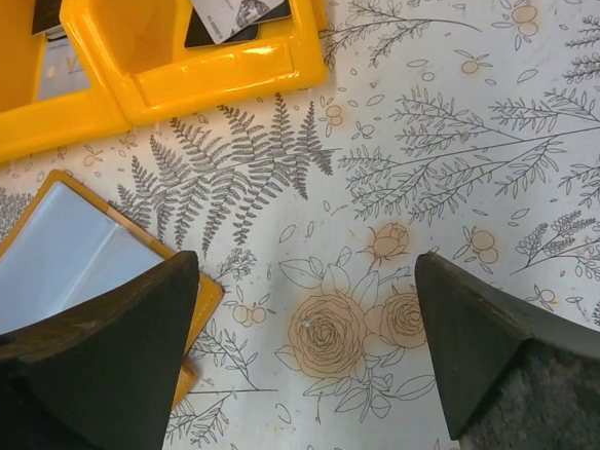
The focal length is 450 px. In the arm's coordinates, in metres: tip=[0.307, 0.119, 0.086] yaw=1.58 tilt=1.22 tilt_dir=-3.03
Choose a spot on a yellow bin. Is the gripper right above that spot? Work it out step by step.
Yellow bin: pixel (208, 65)
Going straight down, the gripper lands at: (355, 295)
Gap right in the image ~ -0.065 m
Gap up in the image ~ 0.119 m
Image right, in the arm's axes = (cos(yaw), sin(yaw)) = (cos(1.58), sin(1.58)) = (-0.009, 1.000)
Image up, in the arm's axes = (-sin(yaw), cos(yaw)) = (-1.000, -0.009)
Move = gap right * image right + gap up * image up = -0.065 * (-0.009, 1.000) + 0.119 * (-1.000, -0.009) = (-0.118, -0.066) m
New position = tip + move = (0.307, 0.119) + (-0.118, -0.066) = (0.189, 0.053) m
Length of the move = sqrt((-0.118)**2 + (-0.066)**2) = 0.135 m
Lined up (within 0.02 m)? 0.135 >= 0.02, so no
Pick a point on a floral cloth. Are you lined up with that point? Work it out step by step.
Floral cloth: pixel (537, 142)
Going straight down, the gripper lands at: (355, 295)
Gap right in the image ~ 0.096 m
Gap up in the image ~ 0.070 m
Image right, in the arm's axes = (cos(yaw), sin(yaw)) = (cos(1.58), sin(1.58)) = (-0.009, 1.000)
Image up, in the arm's axes = (-sin(yaw), cos(yaw)) = (-1.000, -0.009)
Move = gap right * image right + gap up * image up = 0.096 * (-0.009, 1.000) + 0.070 * (-1.000, -0.009) = (-0.071, 0.095) m
New position = tip + move = (0.307, 0.119) + (-0.071, 0.095) = (0.236, 0.214) m
Length of the move = sqrt((-0.071)**2 + 0.095**2) = 0.119 m
Lined up (within 0.02 m)? 0.119 >= 0.02, so no
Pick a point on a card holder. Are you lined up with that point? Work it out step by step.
Card holder: pixel (64, 254)
Going straight down, the gripper lands at: (355, 295)
Gap right in the image ~ -0.187 m
Gap up in the image ~ 0.034 m
Image right, in the arm's axes = (cos(yaw), sin(yaw)) = (cos(1.58), sin(1.58)) = (-0.009, 1.000)
Image up, in the arm's axes = (-sin(yaw), cos(yaw)) = (-1.000, -0.009)
Move = gap right * image right + gap up * image up = -0.187 * (-0.009, 1.000) + 0.034 * (-1.000, -0.009) = (-0.032, -0.187) m
New position = tip + move = (0.307, 0.119) + (-0.032, -0.187) = (0.275, -0.068) m
Length of the move = sqrt((-0.032)**2 + (-0.187)**2) = 0.190 m
Lined up (within 0.02 m)? 0.190 >= 0.02, so no
